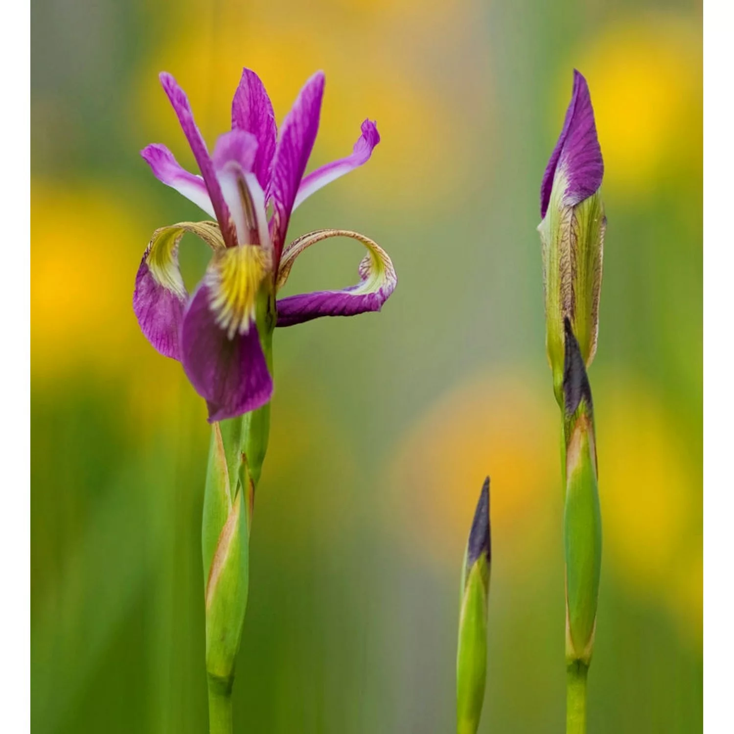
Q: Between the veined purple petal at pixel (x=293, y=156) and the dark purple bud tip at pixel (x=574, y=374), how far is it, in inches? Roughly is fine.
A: 4 in
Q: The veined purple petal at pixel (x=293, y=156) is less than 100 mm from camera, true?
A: no
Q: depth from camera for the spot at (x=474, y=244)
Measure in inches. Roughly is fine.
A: 13 in
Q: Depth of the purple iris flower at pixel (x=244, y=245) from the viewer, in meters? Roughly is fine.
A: 0.30 m
